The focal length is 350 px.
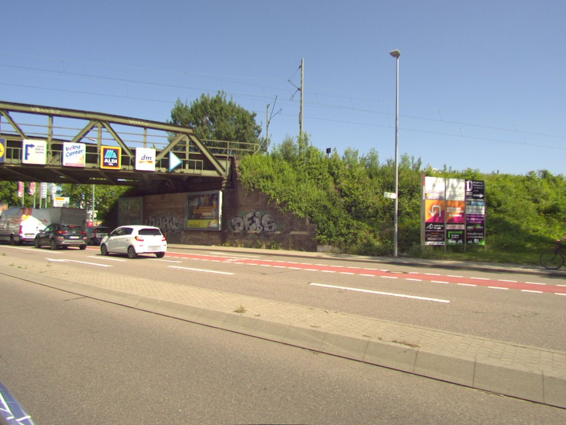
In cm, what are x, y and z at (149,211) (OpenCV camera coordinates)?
(-1180, -7, 3089)

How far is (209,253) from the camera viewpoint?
2125 cm

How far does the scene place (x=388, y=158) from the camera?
29.4 meters

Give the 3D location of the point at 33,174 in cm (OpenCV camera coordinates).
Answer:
(-1939, -290, 2701)

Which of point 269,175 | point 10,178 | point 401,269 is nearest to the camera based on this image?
point 401,269

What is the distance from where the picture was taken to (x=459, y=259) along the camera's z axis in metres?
16.3

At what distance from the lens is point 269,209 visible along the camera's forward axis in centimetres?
2300

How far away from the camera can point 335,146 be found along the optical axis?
91.9ft

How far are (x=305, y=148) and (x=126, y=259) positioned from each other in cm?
1538

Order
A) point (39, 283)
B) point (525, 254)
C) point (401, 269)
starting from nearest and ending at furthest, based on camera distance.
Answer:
point (39, 283), point (401, 269), point (525, 254)

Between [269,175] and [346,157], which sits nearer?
[269,175]

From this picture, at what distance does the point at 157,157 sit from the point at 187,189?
6230mm

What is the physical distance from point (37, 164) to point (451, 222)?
81.1ft

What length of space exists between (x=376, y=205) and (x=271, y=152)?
864cm

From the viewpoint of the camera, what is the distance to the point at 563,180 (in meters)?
34.9

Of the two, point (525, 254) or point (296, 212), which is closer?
point (525, 254)

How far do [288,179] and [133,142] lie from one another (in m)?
11.0

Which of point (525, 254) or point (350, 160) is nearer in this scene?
point (525, 254)

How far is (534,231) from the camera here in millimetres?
25274

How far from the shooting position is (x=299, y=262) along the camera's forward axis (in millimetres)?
15796

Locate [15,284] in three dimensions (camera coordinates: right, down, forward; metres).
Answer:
(-6.30, 1.65, 8.16)

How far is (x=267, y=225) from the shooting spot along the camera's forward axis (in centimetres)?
2301

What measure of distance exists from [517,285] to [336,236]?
11.4 meters
